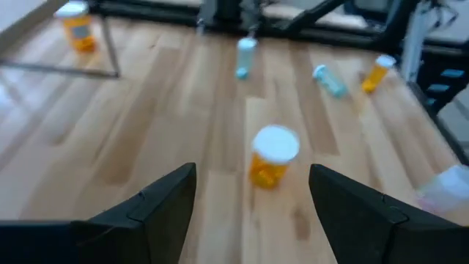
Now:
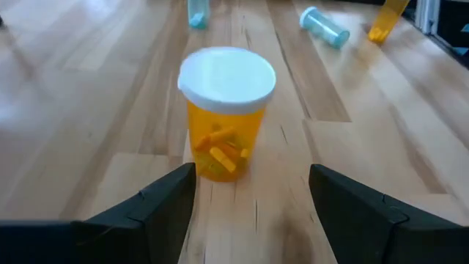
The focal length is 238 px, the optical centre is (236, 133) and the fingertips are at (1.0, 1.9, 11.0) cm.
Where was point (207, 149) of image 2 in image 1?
[258, 171]
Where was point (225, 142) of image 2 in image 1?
[268, 168]
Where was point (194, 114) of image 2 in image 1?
[256, 157]
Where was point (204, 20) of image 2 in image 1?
[247, 74]
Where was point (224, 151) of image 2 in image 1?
[267, 172]
